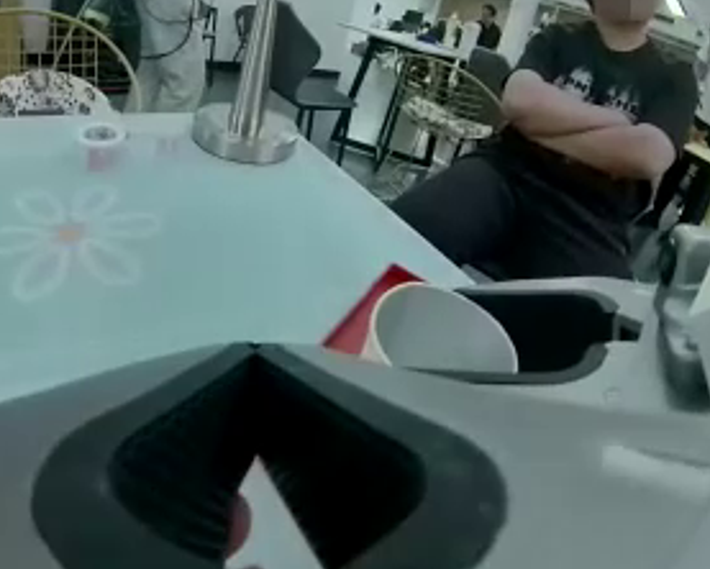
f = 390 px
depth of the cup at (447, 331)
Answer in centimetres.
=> 22.0 cm
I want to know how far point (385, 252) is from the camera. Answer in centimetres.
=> 39.0 cm
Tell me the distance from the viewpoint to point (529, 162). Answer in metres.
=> 0.839 m
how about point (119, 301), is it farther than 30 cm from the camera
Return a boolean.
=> False
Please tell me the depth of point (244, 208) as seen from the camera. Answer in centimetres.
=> 36.9 cm
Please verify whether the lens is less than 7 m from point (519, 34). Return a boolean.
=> True
